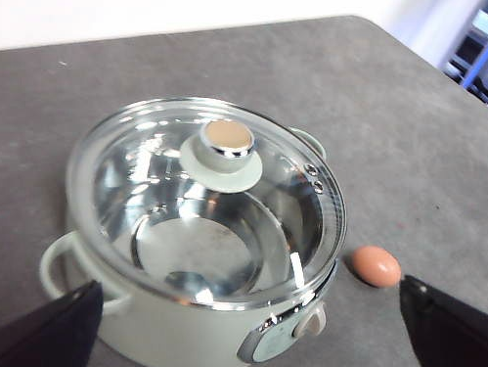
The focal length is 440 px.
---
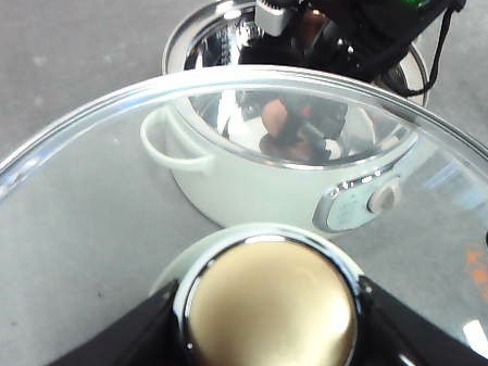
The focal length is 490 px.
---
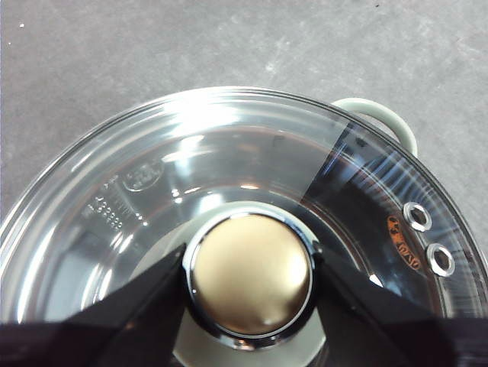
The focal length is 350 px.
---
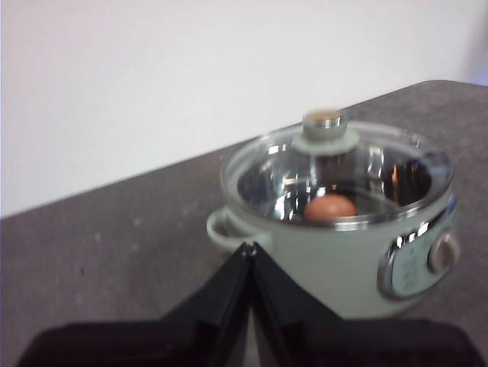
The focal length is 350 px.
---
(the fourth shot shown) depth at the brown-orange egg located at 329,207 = 0.397 m.
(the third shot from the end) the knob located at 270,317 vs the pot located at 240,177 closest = The knob.
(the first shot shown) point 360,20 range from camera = 1.085 m.
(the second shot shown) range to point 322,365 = 0.100 m.
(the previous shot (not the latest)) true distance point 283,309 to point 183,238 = 0.049 m.
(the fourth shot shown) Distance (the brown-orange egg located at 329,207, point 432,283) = 0.127 m.
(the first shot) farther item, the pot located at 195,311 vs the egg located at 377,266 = The egg.
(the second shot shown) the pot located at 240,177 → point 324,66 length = 0.113 m.
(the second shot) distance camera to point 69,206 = 0.500 m.
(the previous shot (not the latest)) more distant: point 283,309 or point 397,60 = Point 397,60.
